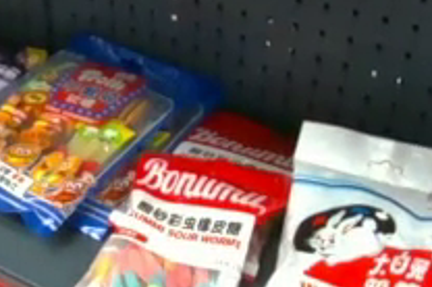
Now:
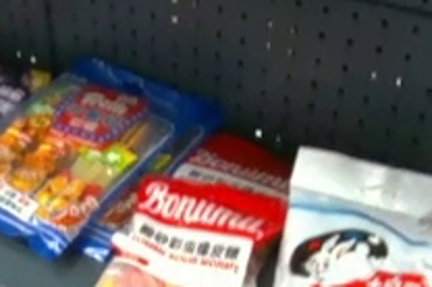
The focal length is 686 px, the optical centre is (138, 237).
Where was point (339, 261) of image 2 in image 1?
[345, 236]
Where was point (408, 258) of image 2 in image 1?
[416, 234]
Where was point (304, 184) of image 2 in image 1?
[308, 159]
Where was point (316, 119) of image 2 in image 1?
[320, 95]
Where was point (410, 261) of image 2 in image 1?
[419, 236]
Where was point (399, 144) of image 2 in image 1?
[406, 119]
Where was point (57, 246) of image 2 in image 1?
[52, 223]
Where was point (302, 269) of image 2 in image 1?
[306, 245]
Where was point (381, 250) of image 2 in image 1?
[388, 226]
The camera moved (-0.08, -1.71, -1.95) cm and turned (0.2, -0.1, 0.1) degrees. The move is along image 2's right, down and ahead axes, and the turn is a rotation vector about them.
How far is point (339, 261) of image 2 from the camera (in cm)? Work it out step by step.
In image 1: (345, 236)
Lens distortion: small
With the camera's turn undone = (345, 236) rotated by (-0.2, 0.1, -0.1) degrees = (346, 238)
Disparity in y = 238 - 261 = -23 px
Pixels from centre = 238 - 237 = 1 px
Depth = (focal length * move down - pixels from centre * move ahead) / disparity = (686 * (-1.71) - 1 * (-1.95)) / (-23) = (-1173.06 - (-1.95)) / (-23) = -1171.11 / (-23) = 50.9 cm
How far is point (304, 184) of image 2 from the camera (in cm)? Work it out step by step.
In image 1: (308, 159)
Lens distortion: small
With the camera's turn undone = (308, 159) rotated by (-0.2, 0.1, -0.1) degrees = (309, 161)
Disparity in y = 161 - 184 = -23 px
Pixels from centre = 161 - 237 = -76 px
Depth = (focal length * move down - pixels from centre * move ahead) / disparity = (686 * (-1.71) - (-76) * (-1.95)) / (-23) = (-1173.06 - 148.2) / (-23) = -1321.26 / (-23) = 57.4 cm
